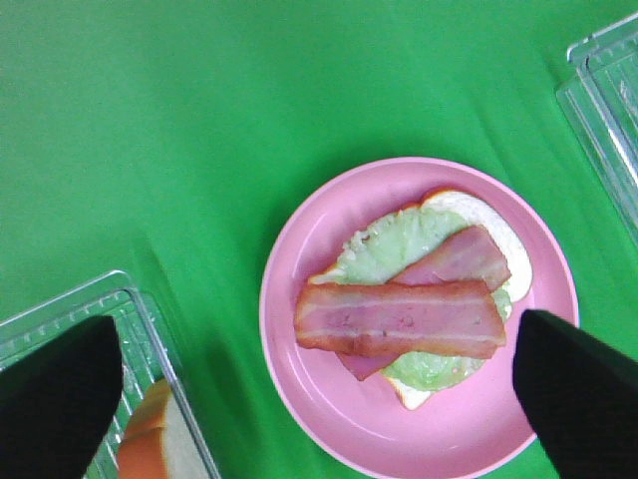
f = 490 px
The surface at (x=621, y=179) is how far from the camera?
~0.342 m
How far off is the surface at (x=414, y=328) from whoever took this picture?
~0.320 m
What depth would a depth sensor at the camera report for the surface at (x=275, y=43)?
~0.361 m
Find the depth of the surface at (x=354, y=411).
~0.336 m
